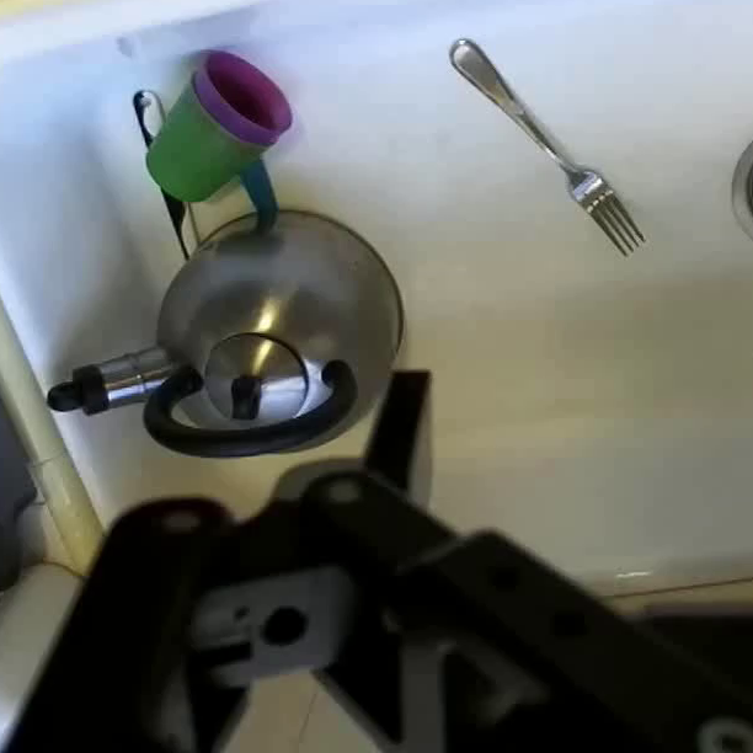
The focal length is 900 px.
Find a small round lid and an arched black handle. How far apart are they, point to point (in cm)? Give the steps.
Small round lid: at (257, 379), depth ≈ 64.4 cm
Arched black handle: at (208, 443), depth ≈ 57.5 cm
Gap across the image ≈ 3.8 cm
Depth gap = 64.4 - 57.5 = 6.9 cm
Straight-line distance = √(gap across the image² + depth gap²) = √(3.8² + 6.9²) = 7.9 cm
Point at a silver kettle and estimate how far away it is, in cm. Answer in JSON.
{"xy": [279, 320], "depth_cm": 65.8}
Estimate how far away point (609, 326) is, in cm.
76.6
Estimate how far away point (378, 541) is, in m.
0.105
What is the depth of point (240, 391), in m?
0.641
